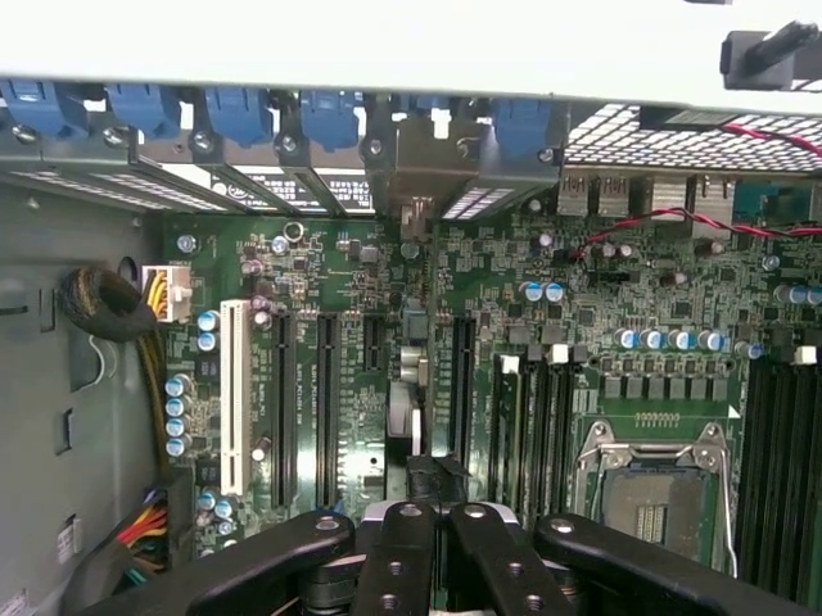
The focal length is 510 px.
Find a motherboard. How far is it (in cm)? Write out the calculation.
Pixel: (520, 347)
Edges: (167, 365), (749, 385)
Size in the image = √((749 − 167)² + (385 − 365)²) = 582 px
True size ≈ 27.4 cm
Depth = focal length × true size ÷ size in the image = 510 × 27.4 ÷ 582 = 24.0 cm
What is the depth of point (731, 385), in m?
0.241
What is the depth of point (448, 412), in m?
0.234
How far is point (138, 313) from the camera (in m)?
0.185
